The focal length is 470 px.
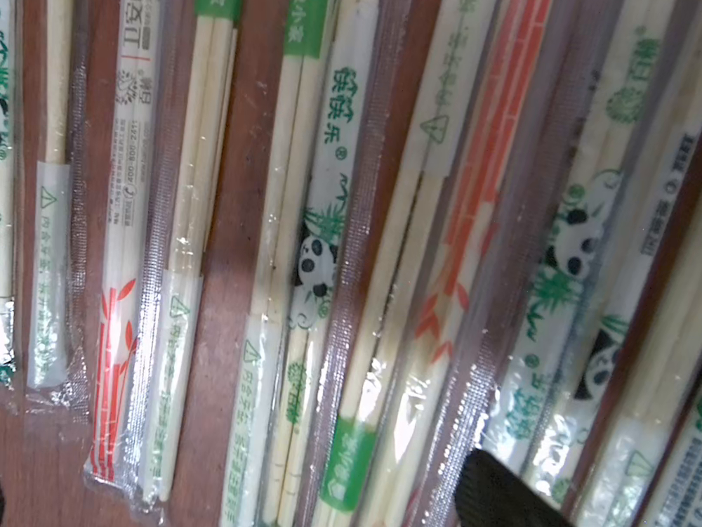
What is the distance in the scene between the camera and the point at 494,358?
146mm

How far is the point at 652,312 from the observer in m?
0.141

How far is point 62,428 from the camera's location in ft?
0.521

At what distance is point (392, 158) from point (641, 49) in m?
0.059

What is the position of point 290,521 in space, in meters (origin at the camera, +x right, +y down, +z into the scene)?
(-0.021, 0.076, 0.159)

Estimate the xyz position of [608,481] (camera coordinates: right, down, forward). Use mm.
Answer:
(63, 51, 147)

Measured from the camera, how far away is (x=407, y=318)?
0.465 ft

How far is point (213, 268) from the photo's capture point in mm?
145

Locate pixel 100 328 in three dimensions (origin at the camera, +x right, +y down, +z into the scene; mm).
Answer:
(-83, 21, 145)

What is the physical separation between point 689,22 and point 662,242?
1.87 inches

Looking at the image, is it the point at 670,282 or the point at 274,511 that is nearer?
the point at 670,282

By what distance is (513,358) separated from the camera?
14.3cm

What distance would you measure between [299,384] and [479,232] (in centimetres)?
6.5

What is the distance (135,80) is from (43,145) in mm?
38

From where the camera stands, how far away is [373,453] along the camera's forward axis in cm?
15.2

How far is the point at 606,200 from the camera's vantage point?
0.131 meters

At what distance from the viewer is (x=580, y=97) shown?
129 mm

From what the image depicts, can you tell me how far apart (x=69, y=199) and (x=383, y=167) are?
0.098m

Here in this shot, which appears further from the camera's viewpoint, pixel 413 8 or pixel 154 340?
pixel 154 340
